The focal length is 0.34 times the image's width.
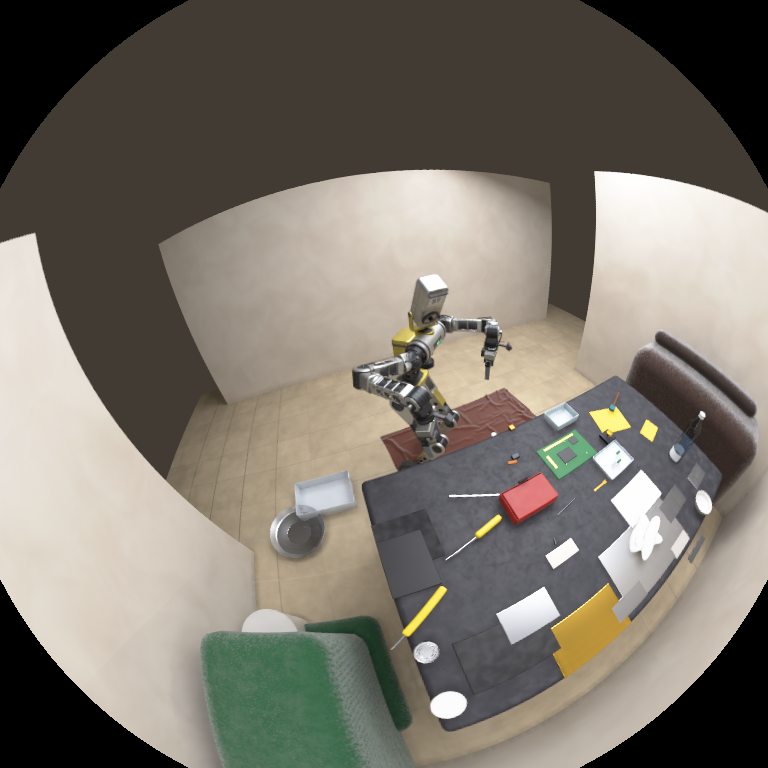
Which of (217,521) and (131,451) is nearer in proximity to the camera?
(131,451)

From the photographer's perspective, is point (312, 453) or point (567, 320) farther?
point (567, 320)

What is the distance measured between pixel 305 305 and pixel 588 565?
124.11 inches

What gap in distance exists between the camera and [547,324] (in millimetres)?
3607

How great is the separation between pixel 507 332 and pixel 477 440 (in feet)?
7.179

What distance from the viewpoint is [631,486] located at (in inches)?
29.08

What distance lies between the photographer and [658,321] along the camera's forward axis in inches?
51.46

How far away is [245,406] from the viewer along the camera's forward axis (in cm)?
304.0

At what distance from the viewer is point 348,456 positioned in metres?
2.186

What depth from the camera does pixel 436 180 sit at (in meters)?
2.288

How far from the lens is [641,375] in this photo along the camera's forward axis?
125.5cm

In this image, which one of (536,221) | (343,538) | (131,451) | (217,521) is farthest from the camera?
(536,221)

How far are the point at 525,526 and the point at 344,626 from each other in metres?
1.076

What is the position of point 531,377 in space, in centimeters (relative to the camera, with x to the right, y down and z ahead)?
(168.0, -7.4, 263.1)

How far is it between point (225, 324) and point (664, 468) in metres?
3.956

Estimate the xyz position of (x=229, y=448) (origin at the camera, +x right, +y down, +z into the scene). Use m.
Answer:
(-1.695, 0.708, 2.443)

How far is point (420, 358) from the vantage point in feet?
3.895

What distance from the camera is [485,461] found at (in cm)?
109.1

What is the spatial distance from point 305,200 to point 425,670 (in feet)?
11.098

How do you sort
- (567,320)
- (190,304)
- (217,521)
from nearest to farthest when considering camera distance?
(217,521) < (190,304) < (567,320)

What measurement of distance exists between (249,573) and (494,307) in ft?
13.467

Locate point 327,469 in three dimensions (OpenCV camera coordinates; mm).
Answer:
(-481, 729, 2097)

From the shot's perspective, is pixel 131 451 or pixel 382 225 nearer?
pixel 131 451
